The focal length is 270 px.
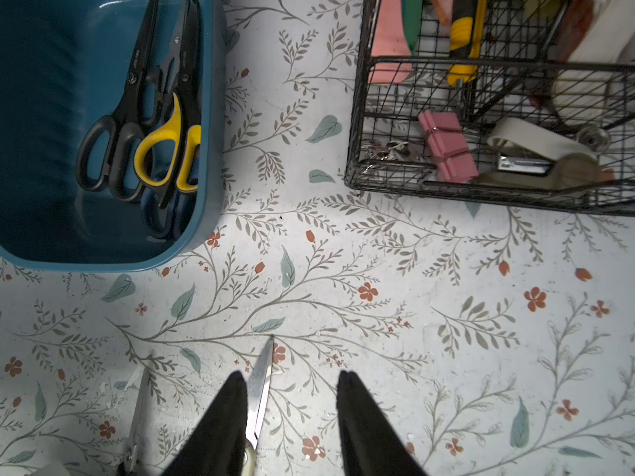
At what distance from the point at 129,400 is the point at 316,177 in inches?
9.73

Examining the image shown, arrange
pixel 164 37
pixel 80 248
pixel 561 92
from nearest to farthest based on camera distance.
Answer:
pixel 561 92
pixel 80 248
pixel 164 37

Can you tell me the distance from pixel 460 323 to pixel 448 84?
18.6 cm

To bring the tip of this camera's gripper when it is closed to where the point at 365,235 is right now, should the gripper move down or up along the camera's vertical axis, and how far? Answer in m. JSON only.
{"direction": "up", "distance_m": 0.051}

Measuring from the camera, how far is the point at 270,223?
23.3 centimetres

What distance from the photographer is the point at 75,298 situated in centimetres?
22.9

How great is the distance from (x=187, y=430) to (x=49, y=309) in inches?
6.49

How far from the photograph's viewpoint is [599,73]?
16.1 cm

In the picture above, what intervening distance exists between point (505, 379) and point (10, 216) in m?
0.395

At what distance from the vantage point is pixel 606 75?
0.164 meters

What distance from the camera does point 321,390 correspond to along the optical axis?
227 millimetres

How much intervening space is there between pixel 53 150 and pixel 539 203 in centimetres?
40.0

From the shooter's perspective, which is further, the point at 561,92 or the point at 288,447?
the point at 288,447

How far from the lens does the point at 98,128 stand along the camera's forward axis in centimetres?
22.5

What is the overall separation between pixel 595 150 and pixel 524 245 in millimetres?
76

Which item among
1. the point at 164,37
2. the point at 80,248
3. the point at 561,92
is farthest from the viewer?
the point at 164,37

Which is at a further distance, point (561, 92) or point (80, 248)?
point (80, 248)

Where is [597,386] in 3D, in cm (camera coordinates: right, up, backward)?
(21.4, -10.7, -22.6)

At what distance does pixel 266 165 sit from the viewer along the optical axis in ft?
0.769

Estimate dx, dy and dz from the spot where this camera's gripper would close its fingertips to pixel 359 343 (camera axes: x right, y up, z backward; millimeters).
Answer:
(41, -33, -132)

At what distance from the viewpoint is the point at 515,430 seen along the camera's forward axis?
0.738 ft

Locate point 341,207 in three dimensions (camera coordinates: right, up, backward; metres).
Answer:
(0.019, 0.025, -0.233)

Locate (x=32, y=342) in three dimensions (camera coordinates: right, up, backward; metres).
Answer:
(-0.264, -0.091, -0.227)

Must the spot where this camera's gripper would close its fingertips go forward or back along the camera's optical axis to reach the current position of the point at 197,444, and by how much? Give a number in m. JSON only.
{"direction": "back", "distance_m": 0.033}

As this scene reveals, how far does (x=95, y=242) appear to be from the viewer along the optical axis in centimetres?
22.5

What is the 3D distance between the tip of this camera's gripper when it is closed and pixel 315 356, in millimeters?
139
